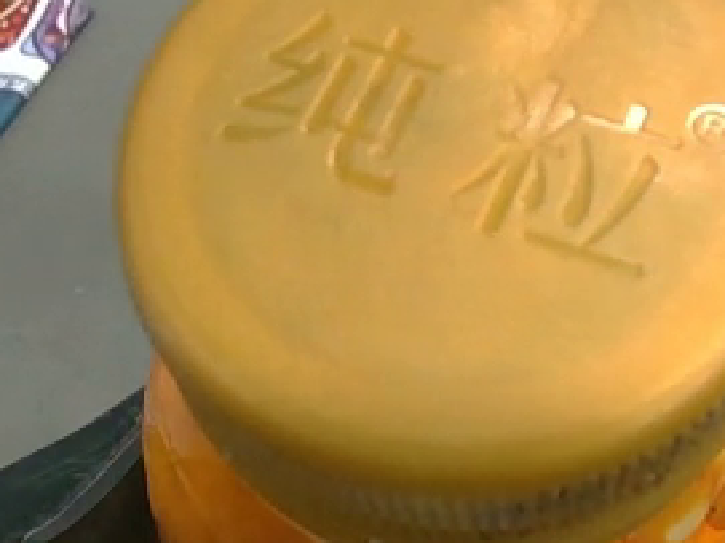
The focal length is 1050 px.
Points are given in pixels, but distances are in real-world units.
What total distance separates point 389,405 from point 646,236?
0.015 metres

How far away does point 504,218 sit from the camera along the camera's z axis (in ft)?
0.169

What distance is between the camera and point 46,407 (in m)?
0.553

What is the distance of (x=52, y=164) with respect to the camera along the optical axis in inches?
25.40

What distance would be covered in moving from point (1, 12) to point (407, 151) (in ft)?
2.366

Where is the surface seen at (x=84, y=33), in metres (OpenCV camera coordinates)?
(-0.184, -0.159, 0.710)

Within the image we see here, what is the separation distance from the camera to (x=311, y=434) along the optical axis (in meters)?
0.051

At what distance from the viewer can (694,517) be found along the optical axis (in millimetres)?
82

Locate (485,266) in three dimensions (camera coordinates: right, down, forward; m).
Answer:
(0.006, 0.000, 0.051)

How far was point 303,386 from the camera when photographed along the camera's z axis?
5.1 cm

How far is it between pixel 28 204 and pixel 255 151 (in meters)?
0.604

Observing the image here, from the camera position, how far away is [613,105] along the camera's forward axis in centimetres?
5.4

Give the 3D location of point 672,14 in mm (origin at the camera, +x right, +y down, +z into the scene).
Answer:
(18, -15, 57)

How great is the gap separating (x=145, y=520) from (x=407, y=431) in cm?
6.3

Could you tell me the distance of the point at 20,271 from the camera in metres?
0.601

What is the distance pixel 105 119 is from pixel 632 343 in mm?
648

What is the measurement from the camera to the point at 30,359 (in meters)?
0.569

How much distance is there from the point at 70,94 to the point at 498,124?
2.167 ft
